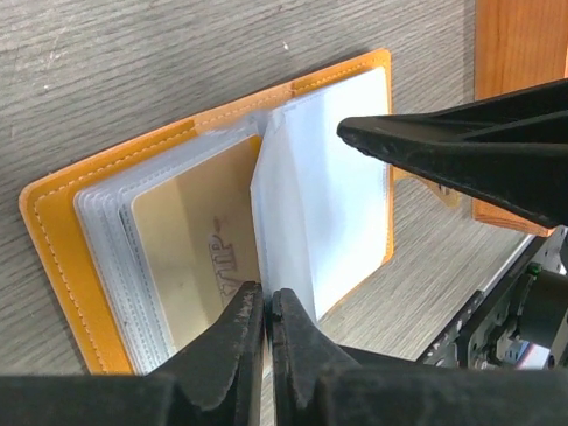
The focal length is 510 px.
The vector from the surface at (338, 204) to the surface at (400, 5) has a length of 4 inches.
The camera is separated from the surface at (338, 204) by 8 inches.
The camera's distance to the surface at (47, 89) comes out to 5 inches.
